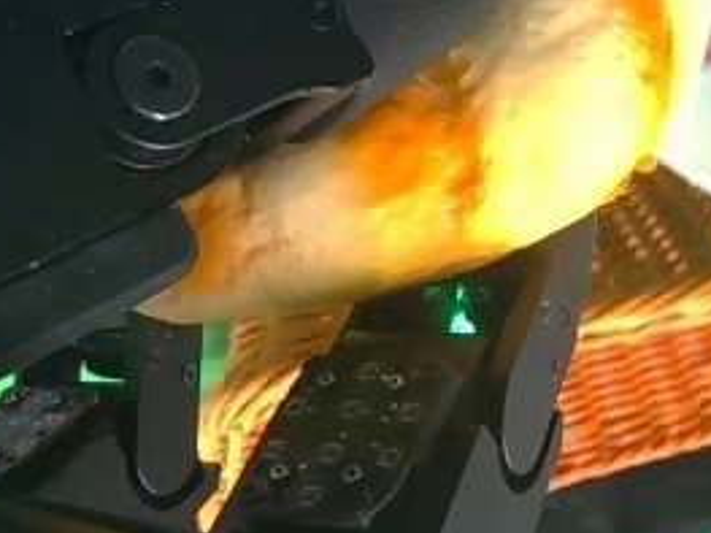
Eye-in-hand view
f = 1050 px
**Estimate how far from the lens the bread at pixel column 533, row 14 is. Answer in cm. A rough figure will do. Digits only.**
11

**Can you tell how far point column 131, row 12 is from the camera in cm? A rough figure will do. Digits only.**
8

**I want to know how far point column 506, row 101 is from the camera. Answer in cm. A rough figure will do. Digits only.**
11

